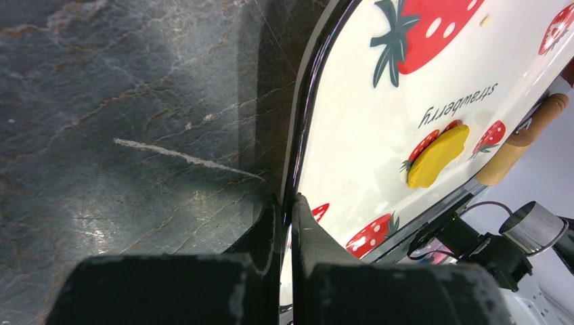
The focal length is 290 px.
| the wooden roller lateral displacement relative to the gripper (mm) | 290 right |
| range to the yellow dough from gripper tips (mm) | 171 |
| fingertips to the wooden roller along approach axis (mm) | 173 |
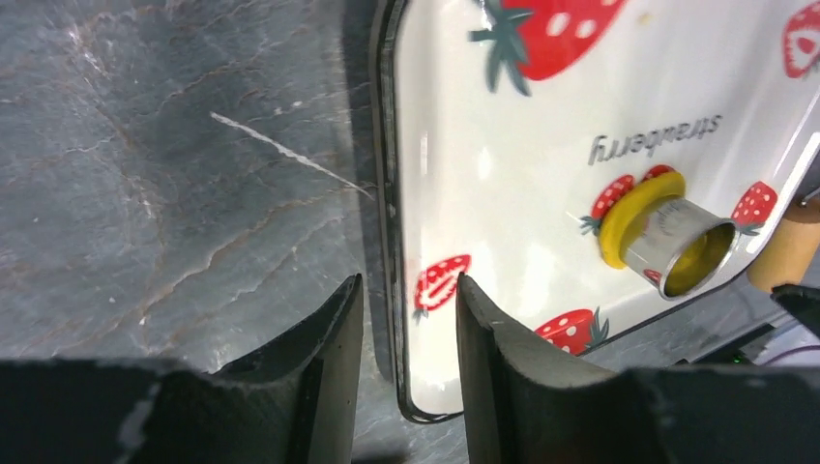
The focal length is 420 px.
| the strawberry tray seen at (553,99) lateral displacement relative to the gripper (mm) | 66 right |
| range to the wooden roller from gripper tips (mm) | 399 |
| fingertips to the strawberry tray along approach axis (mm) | 90 |
